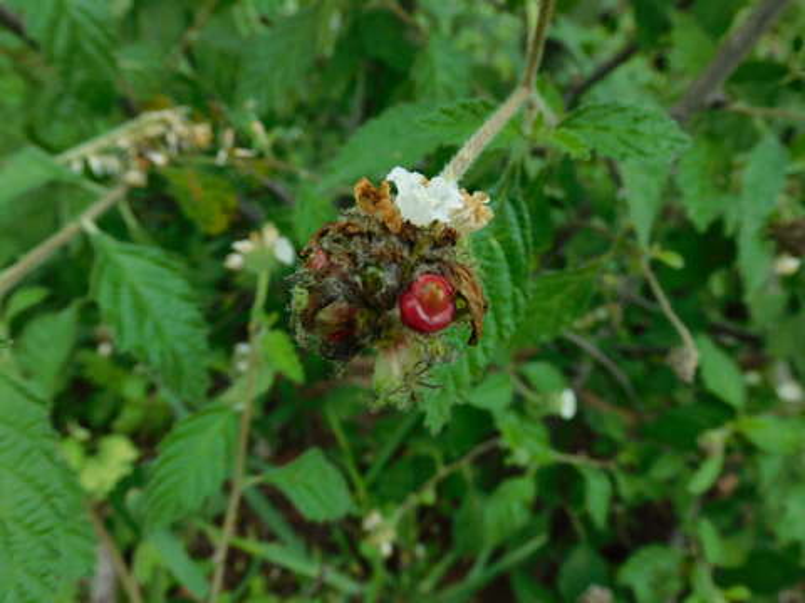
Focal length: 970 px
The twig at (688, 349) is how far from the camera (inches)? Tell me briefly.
Close to 4.6 in.

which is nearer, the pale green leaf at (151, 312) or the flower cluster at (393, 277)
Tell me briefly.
The flower cluster, by the look of it.

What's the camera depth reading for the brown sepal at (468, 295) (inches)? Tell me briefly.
Somewhere near 2.9 in.

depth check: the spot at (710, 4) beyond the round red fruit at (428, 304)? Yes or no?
yes

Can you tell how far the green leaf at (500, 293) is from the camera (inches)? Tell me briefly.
The green leaf at (500, 293) sits about 3.5 in away.

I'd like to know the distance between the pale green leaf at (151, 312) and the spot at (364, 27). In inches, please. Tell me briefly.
Just about 2.5 in.

